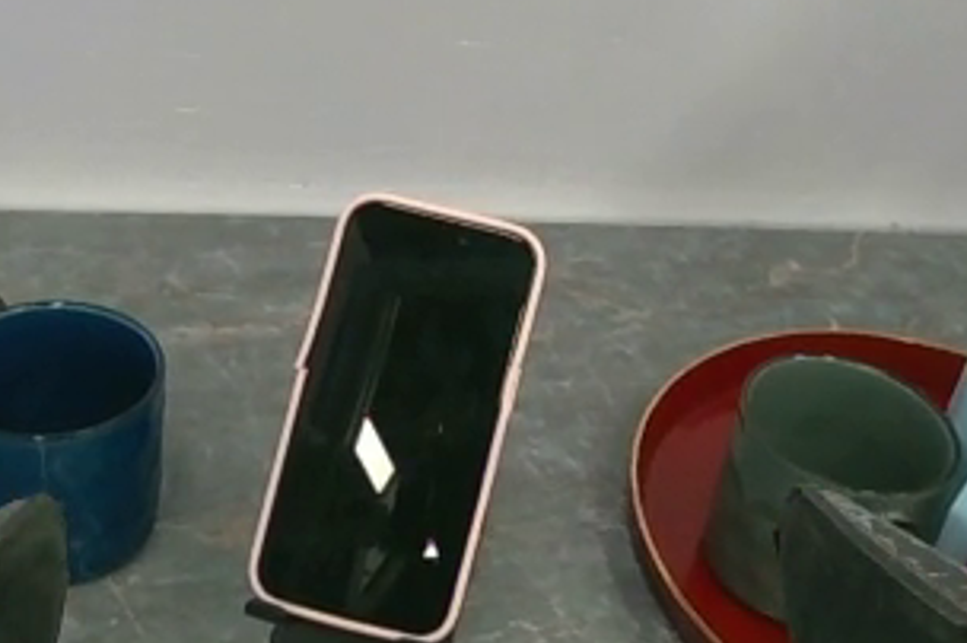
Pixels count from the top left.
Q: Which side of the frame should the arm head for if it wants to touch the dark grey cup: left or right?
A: right
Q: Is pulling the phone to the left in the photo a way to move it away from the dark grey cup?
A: yes
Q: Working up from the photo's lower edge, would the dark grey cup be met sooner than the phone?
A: yes
